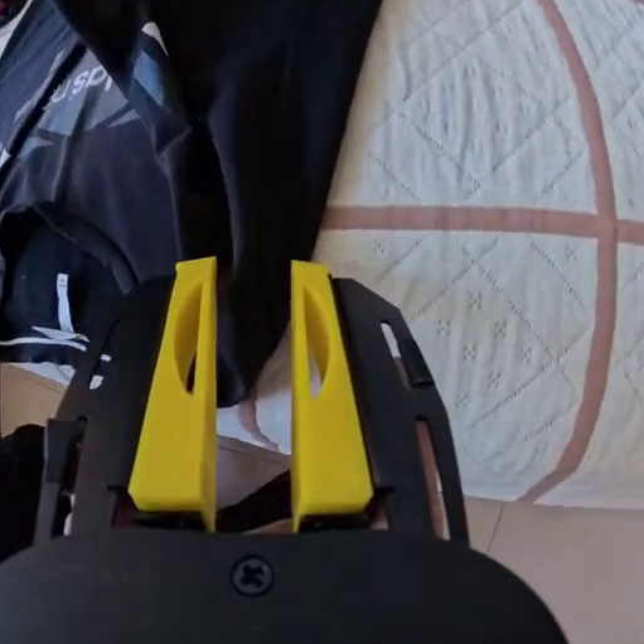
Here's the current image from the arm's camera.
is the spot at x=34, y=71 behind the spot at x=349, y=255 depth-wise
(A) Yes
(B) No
A
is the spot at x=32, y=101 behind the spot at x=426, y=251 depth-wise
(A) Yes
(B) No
A
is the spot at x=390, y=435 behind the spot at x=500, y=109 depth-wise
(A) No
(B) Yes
A
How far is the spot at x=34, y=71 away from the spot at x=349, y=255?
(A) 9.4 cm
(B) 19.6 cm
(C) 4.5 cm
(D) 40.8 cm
D
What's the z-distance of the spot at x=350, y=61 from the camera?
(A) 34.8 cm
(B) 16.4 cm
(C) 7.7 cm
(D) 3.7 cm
B
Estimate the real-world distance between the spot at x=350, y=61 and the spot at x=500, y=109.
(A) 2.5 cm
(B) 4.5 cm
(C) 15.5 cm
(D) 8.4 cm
D
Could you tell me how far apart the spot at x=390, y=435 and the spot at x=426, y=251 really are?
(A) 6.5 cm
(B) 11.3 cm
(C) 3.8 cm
B
